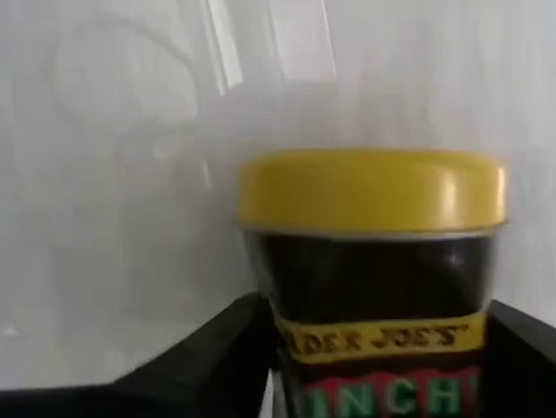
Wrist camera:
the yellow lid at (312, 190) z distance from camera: 7.3 cm.
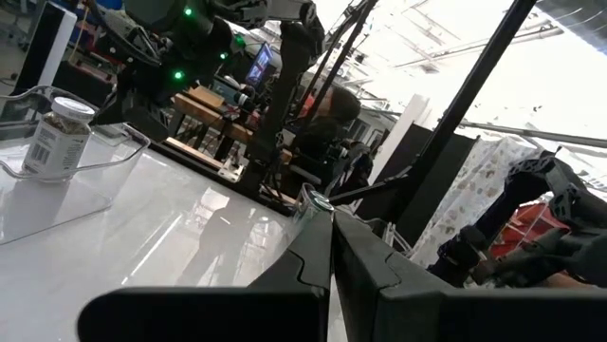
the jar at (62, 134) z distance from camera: 40.2 cm.
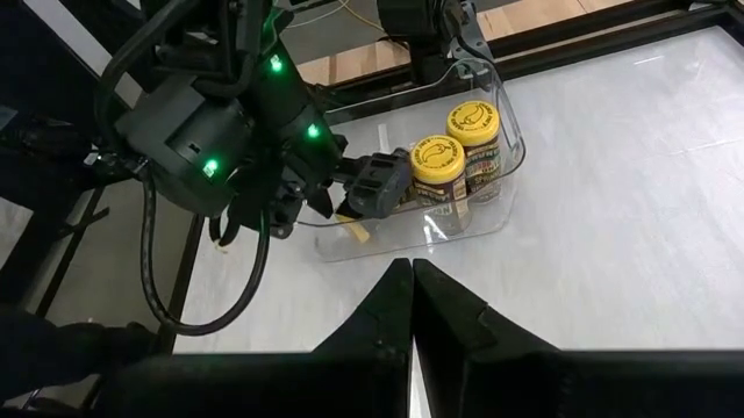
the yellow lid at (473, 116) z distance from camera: 36.0 cm.
